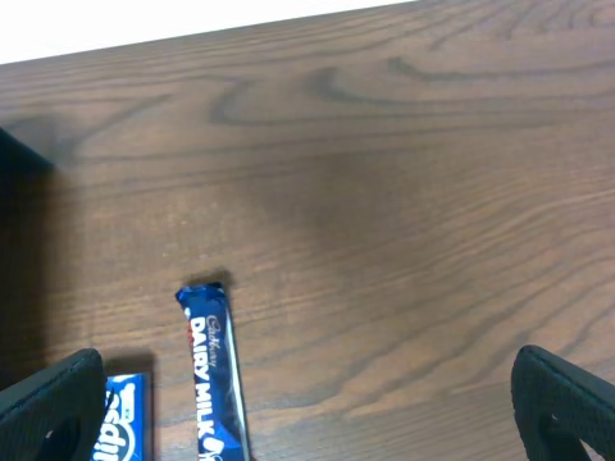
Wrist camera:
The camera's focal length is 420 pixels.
For the blue packet @ (201, 299), what's the left/right correction for the gripper?
Answer: For the blue packet @ (201, 299): 7.1 centimetres left.
Still short of the blue packet @ (201, 299) after the jaws advance 33 centimetres straight ahead? (yes/no)
Answer: no
